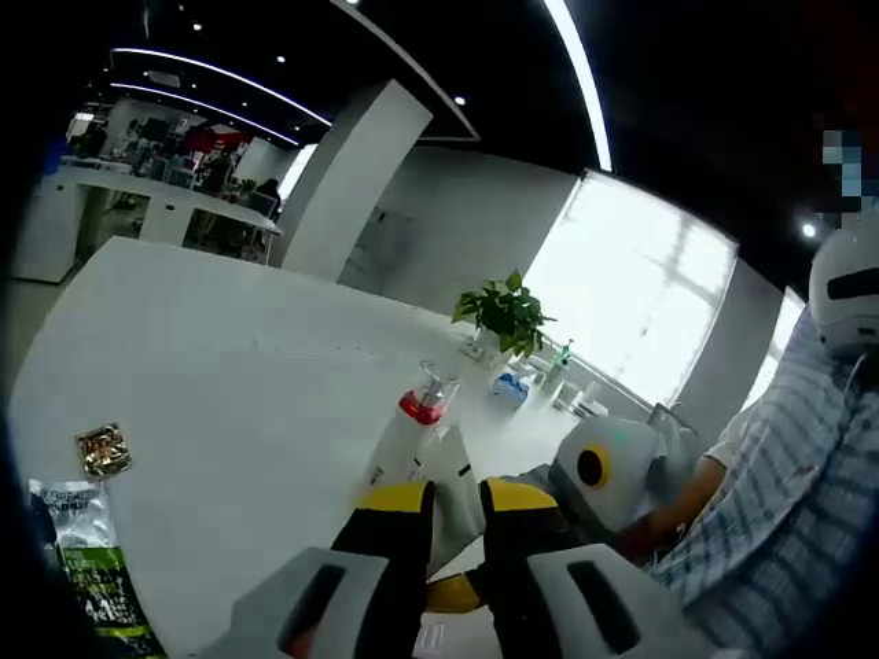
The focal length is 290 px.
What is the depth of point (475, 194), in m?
2.761
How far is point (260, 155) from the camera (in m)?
3.720
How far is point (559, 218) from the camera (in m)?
2.350
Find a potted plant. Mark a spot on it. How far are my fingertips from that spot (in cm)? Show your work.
Where the fingertips would meet: at (447, 457), depth ≈ 12.4 cm
Potted plant: at (504, 309), depth ≈ 110.4 cm
Ahead = object depth − fingertip depth = 110.4 − 12.4 = 98.0 cm
Right of the fingertips ≈ 20.4 cm
Down from the fingertips ≈ -19.1 cm
Straight-line distance = √(ahead² + right² + down²) = √(98.0² + 20.4² + (-19.1)²) = 101.9 cm
